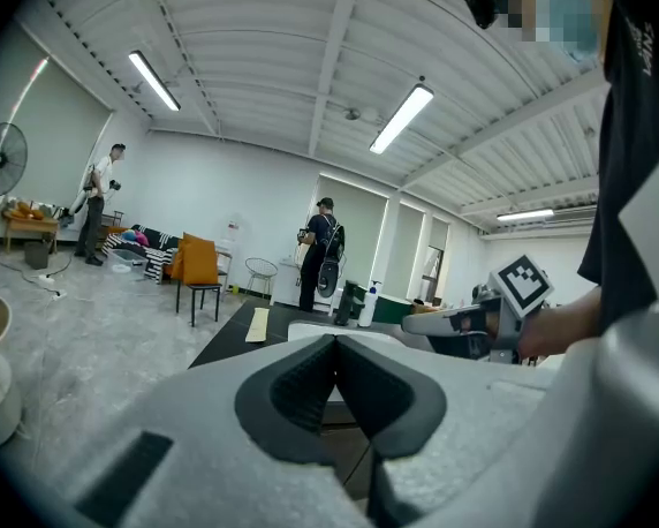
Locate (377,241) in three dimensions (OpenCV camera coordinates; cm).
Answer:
(102.1, -47.5, 359.8)

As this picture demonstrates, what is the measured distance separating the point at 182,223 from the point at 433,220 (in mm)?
5510

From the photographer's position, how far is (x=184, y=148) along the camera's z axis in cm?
252.9

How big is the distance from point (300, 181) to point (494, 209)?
13.183 ft

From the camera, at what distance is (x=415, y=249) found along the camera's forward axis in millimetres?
3817

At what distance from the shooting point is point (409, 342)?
626mm

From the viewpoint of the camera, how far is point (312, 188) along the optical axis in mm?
3155

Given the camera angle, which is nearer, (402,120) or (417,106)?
(417,106)

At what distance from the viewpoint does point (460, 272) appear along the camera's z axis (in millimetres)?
3869

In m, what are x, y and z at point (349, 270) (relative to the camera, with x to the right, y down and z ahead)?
(0.409, 0.131, 3.514)

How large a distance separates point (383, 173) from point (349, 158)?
29.41 inches

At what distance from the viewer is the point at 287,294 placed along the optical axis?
265.4 cm

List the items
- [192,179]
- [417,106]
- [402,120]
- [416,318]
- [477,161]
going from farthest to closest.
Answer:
1. [192,179]
2. [477,161]
3. [402,120]
4. [417,106]
5. [416,318]

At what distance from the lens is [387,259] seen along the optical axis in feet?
11.908

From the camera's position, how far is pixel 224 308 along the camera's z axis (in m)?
2.197

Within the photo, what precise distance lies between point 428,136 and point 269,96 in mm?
2303

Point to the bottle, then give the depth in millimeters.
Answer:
(370, 304), 732 millimeters
